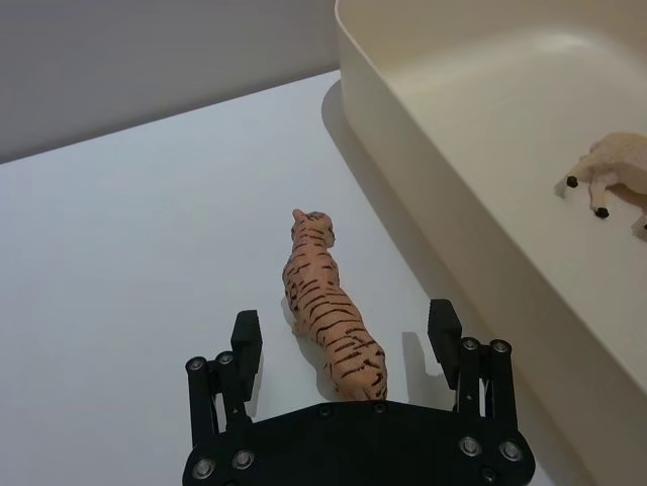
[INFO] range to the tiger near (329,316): 172 mm
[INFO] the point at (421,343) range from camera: 222 mm
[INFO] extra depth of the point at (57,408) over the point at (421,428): 72 mm
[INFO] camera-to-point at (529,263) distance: 152 mm
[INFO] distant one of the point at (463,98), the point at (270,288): the point at (463,98)
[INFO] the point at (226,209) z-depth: 254 mm
